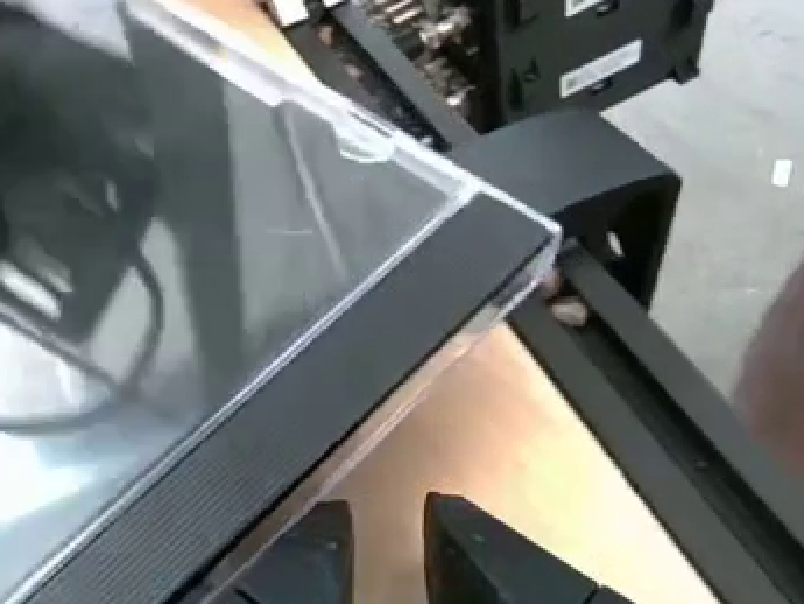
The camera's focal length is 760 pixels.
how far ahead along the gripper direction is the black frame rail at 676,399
0.010 m
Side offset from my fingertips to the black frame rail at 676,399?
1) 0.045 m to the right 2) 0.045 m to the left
1
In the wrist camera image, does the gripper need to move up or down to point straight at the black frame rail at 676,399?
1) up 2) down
1
